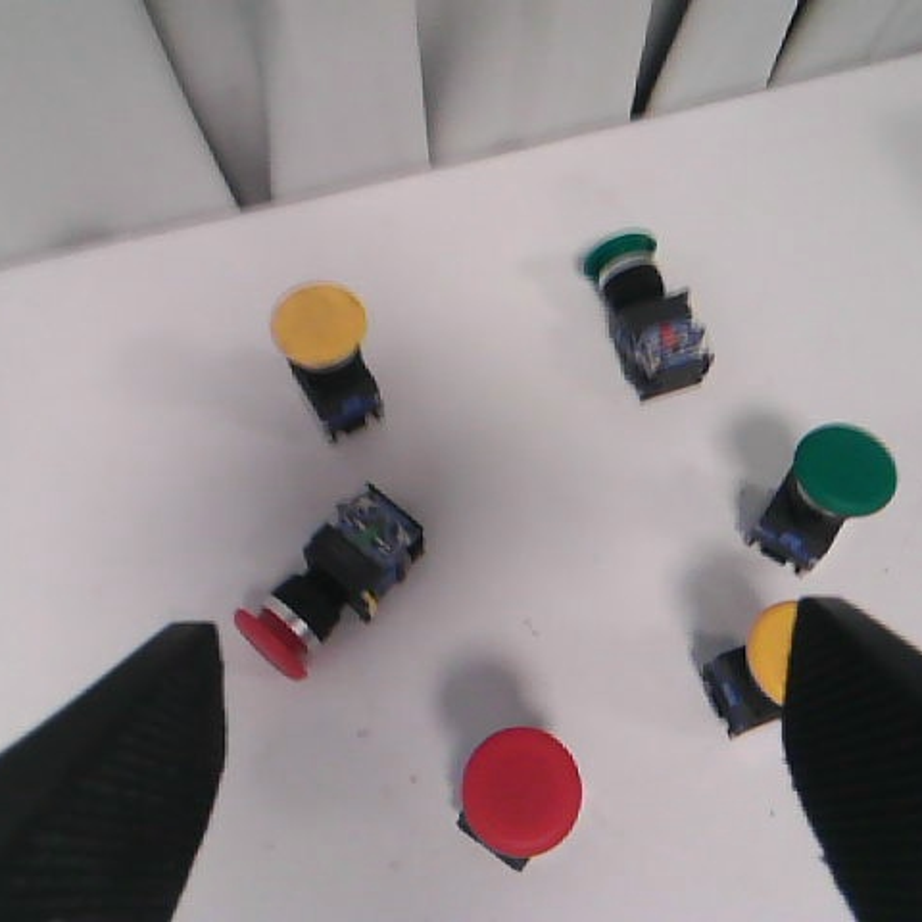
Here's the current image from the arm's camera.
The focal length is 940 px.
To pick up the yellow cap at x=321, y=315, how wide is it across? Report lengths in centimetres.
4
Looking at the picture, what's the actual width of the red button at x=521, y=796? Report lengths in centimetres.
4
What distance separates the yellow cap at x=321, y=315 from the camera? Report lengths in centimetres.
38
